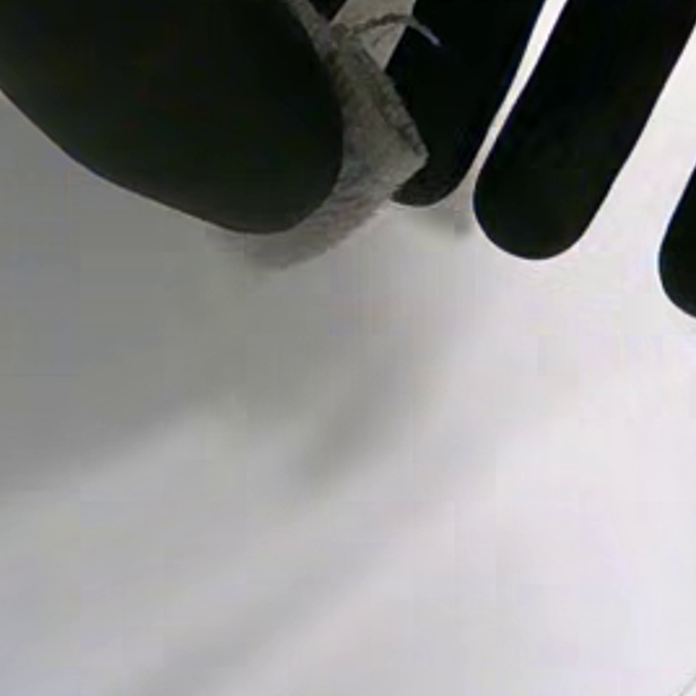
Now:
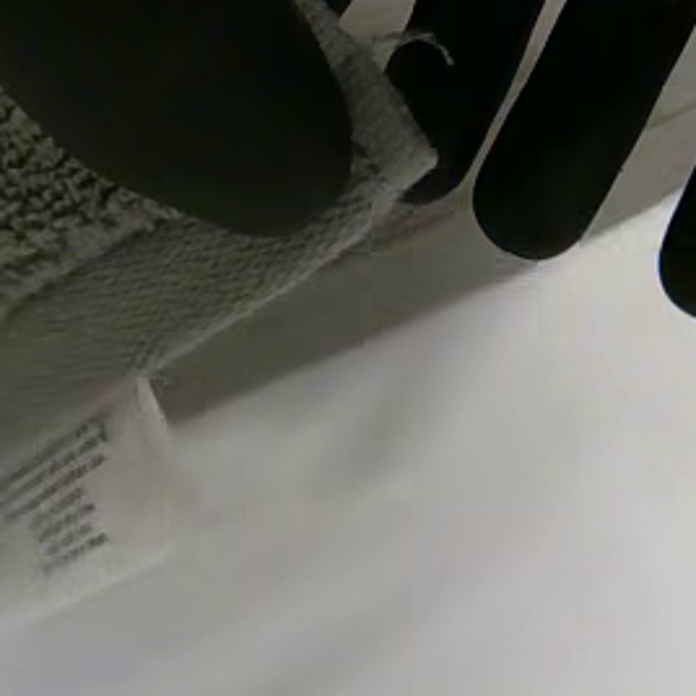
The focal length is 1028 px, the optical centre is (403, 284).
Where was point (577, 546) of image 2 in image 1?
[501, 584]
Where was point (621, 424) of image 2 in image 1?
[543, 459]
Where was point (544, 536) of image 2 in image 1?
[467, 576]
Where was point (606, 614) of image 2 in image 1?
[530, 649]
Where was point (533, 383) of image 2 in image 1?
[454, 423]
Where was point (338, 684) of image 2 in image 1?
out of view
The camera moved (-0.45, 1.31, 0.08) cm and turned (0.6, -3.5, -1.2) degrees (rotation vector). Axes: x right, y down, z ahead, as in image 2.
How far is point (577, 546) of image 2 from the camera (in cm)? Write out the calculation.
Match in image 1: (501, 584)
Lens distortion: small
Corrected for the turn = (501, 584) rotated by (-0.6, 3.5, 1.2) degrees = (559, 601)
Disparity in y = 601 - 546 = 55 px
Pixels from centre = 601 - 284 = 317 px
Depth = (focal length * move down - pixels from centre * move ahead) / disparity = (1028 * 1.31 - 317 * 0.08) / 55 = (1346.68 - 25.36) / 55 = 1321.32 / 55 = 24.0 cm
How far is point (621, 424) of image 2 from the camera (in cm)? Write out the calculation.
Match in image 1: (543, 459)
Lens distortion: small
Corrected for the turn = (543, 459) rotated by (-0.6, 3.5, 1.2) degrees = (604, 476)
Disparity in y = 476 - 424 = 52 px
Pixels from centre = 476 - 284 = 192 px
Depth = (focal length * move down - pixels from centre * move ahead) / disparity = (1028 * 1.31 - 192 * 0.08) / 52 = (1346.68 - 15.36) / 52 = 1331.32 / 52 = 25.6 cm
